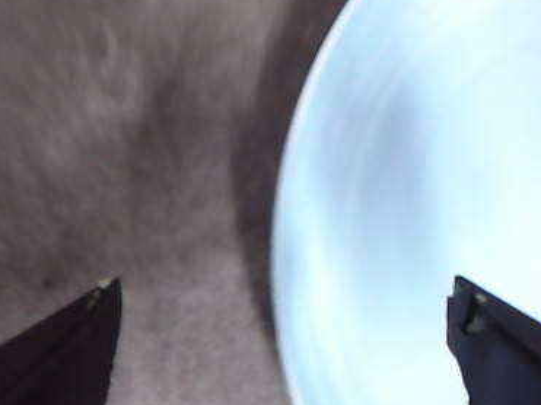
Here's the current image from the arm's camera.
Fingertips: closer than 100 mm to the whole plate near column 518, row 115?
Yes
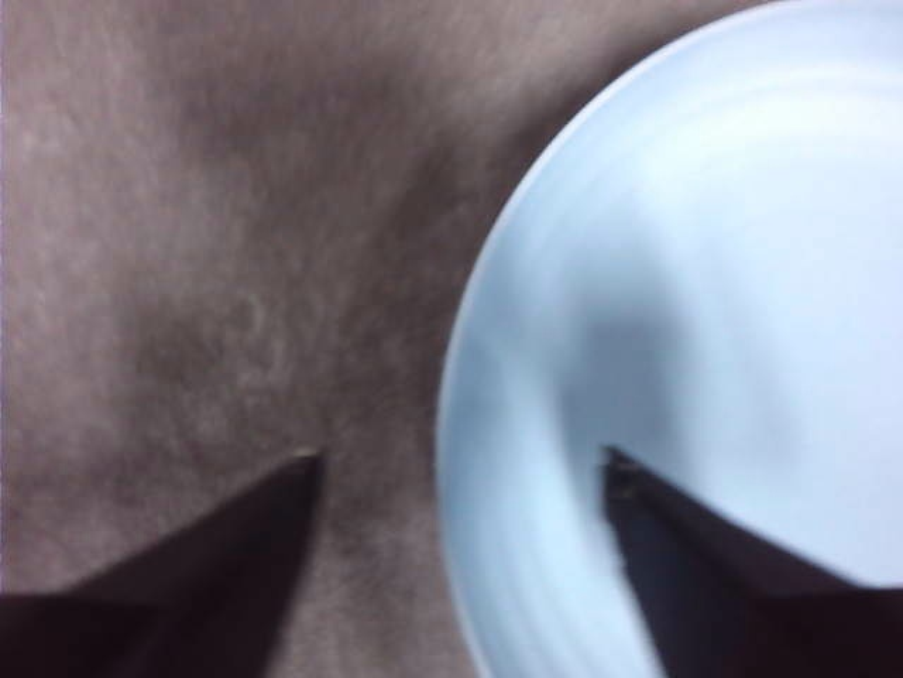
Fingertips: closer than 100 mm to the whole plate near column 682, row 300?
Yes
